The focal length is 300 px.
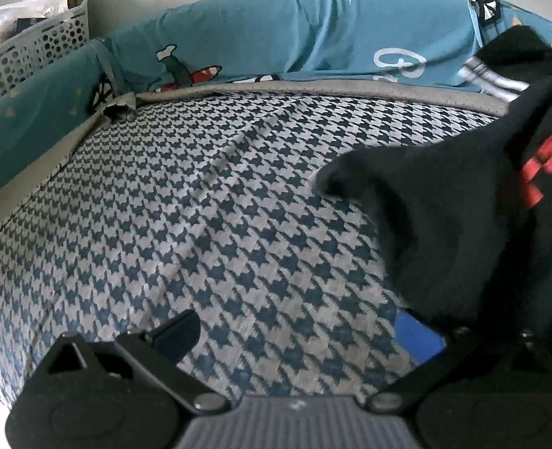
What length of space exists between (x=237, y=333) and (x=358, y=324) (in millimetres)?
75

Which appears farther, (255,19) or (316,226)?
(255,19)

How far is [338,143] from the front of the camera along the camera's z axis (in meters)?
0.30

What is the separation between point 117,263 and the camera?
23.4 cm

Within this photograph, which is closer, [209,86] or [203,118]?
[203,118]

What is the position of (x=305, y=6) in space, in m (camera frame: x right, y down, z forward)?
(0.037, -0.332, 0.367)

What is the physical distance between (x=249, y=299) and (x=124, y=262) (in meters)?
0.12

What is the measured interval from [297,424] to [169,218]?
24.5cm

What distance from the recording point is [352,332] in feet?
0.55

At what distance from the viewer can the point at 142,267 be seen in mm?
227

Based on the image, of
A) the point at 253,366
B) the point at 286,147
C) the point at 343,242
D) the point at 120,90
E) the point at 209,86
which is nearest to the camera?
the point at 253,366

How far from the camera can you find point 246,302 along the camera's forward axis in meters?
0.19

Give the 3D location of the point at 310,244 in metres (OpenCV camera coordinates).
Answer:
(0.026, 0.015, 0.222)

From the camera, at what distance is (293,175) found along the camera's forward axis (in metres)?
0.28

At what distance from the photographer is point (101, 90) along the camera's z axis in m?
0.50

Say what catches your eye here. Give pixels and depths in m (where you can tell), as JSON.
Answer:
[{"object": "black garment", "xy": [472, 214]}, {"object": "houndstooth mattress", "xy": [210, 206], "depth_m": 0.262}, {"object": "white perforated basket", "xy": [29, 57]}, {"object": "teal padded bumper", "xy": [291, 41], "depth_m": 0.402}]

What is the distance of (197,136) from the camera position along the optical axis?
361mm

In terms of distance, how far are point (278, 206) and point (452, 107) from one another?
0.965 feet
